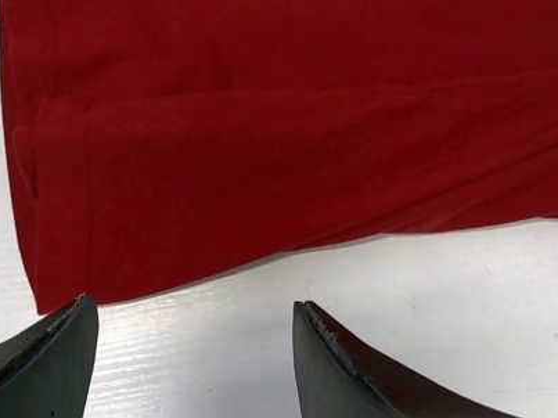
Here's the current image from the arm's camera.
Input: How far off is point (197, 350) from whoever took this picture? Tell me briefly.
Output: The camera is 10.7 in from point (197, 350).
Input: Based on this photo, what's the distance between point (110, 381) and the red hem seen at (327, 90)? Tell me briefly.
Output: I'd say 7.5 in.
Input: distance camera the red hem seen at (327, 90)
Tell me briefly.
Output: It's 11.7 in away.
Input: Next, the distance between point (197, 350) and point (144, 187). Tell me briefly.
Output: Close to 3.5 in.
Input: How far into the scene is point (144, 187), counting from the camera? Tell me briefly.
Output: It's about 10.7 in away.
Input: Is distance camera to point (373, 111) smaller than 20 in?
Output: Yes
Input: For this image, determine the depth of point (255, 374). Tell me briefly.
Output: The camera is 10.8 in from point (255, 374).
